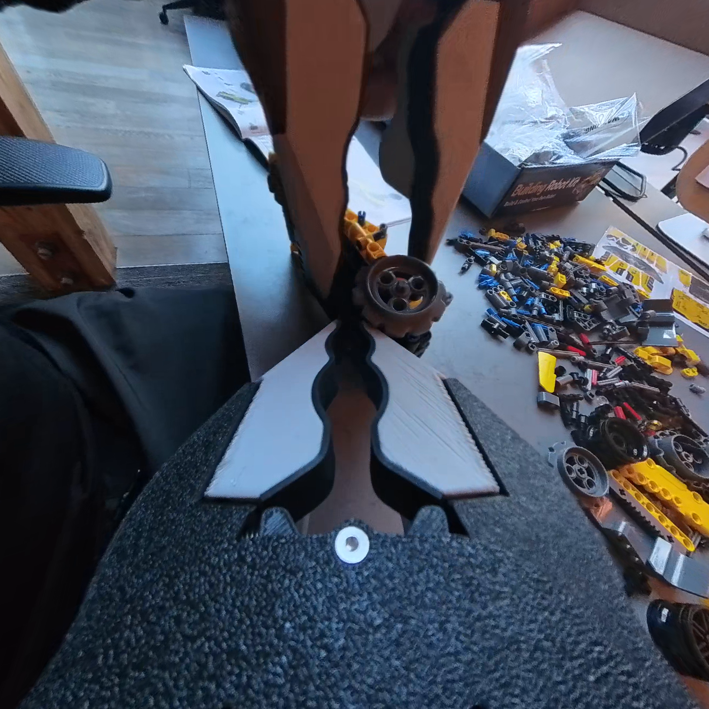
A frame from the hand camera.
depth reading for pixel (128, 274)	1.004 m.
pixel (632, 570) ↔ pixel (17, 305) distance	0.490 m.
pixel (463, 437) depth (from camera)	0.077 m.
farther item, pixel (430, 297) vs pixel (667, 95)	Pixel (667, 95).
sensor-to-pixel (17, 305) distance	0.261 m.
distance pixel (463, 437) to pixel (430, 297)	0.065 m.
